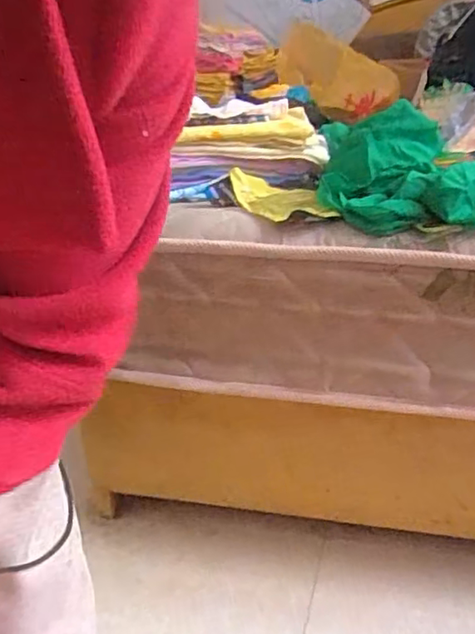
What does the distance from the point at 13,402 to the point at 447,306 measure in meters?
0.492

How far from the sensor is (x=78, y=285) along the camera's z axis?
33.2 centimetres

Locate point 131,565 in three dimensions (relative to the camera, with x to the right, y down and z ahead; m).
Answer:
(-0.174, 0.411, 0.976)

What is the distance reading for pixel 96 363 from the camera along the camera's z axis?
13.90 inches

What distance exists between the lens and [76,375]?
1.143 ft

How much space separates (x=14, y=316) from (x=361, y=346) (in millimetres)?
490

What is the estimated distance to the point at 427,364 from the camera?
69.8cm

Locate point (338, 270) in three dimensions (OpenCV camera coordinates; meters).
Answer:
(0.119, -0.054, 0.682)

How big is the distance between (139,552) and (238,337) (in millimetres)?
472

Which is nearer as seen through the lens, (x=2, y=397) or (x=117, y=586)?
(x=2, y=397)

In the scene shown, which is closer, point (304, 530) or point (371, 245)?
point (371, 245)

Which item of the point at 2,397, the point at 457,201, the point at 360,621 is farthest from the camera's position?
the point at 360,621

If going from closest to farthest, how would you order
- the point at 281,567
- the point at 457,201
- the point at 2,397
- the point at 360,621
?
the point at 2,397
the point at 457,201
the point at 360,621
the point at 281,567

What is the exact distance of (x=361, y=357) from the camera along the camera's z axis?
28.83 inches

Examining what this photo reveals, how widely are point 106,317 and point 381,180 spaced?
1.600 feet

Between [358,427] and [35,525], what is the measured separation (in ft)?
1.696

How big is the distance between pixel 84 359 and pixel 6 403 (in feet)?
0.156

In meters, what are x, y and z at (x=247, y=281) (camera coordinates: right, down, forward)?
(0.014, -0.042, 0.716)

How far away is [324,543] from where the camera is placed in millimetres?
1002

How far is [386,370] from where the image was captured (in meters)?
0.719

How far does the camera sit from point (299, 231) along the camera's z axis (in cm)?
70.7

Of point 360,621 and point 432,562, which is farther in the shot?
point 432,562

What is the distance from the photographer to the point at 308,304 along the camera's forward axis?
69.5 centimetres
